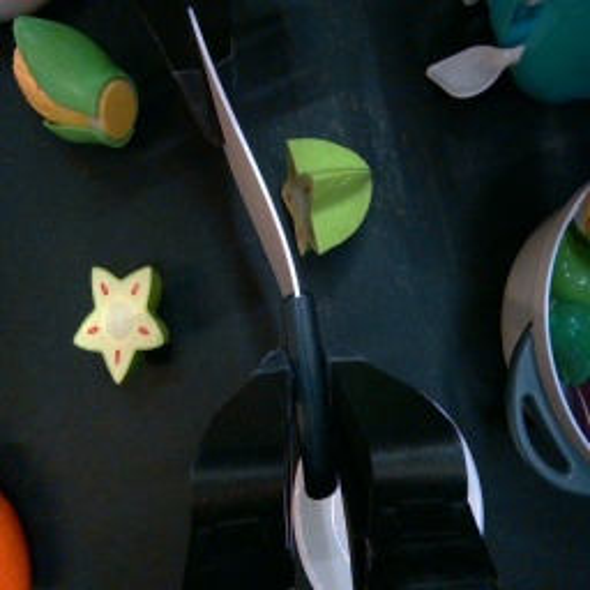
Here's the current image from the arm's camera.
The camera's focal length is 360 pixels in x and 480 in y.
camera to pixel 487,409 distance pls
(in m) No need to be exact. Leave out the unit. 0.19
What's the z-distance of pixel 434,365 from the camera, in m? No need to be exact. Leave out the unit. 0.19
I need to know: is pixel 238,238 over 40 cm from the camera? No.
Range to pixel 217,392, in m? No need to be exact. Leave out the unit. 0.20
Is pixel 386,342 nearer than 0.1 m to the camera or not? No.
